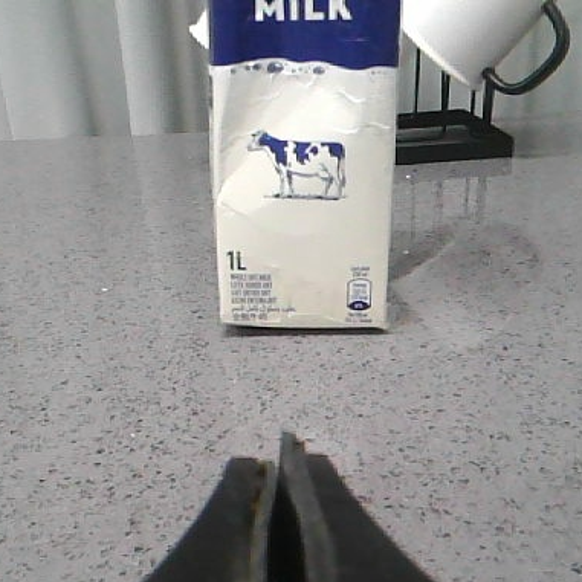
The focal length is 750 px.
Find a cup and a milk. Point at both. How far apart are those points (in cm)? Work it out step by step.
Cup: at (466, 37), depth ≈ 52.6 cm
Milk: at (304, 69), depth ≈ 28.5 cm
Gap in the image plane ≈ 16.2 cm
Depth gap = 52.6 − 28.5 = 24.1 cm
Distance = √(gap in the image plane² + depth gap²) = √(16.2² + 24.1²) = 29.0 cm
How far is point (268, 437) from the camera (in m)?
0.265
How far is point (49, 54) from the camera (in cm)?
71.9
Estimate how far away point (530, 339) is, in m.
0.321
